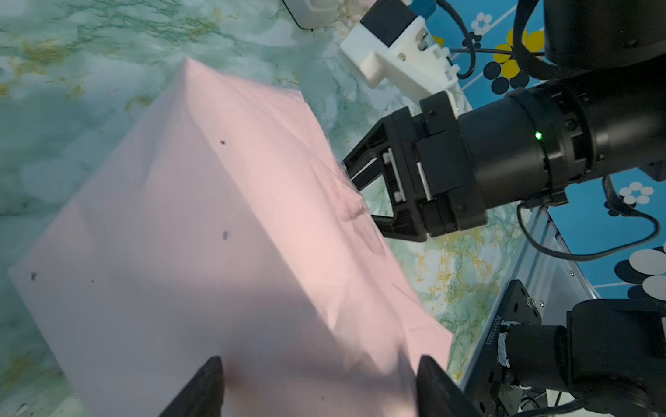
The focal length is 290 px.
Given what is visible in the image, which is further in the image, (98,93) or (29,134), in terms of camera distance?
(98,93)

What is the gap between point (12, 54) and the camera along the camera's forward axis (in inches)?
6.71

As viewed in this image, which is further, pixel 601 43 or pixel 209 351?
pixel 601 43

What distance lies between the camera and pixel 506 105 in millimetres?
164

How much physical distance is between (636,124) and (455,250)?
0.254 meters

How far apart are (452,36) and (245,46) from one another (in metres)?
0.420

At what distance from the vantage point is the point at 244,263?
8.5cm

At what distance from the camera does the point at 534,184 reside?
15.8 centimetres

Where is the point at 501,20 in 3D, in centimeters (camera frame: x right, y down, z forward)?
(27.3, -28.6, 48.9)

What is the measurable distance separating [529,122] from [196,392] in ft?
0.582

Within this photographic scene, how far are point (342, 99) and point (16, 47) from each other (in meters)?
0.266

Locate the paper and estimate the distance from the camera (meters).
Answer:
(226,249), 0.087 meters

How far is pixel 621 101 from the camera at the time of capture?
0.141 m

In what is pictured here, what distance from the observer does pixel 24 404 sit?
0.462 feet

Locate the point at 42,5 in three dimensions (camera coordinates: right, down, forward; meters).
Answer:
(-0.197, -0.128, 0.186)

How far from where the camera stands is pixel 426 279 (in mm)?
336

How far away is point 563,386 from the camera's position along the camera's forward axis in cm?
30.9

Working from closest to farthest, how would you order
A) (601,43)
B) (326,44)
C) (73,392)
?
(601,43) → (73,392) → (326,44)
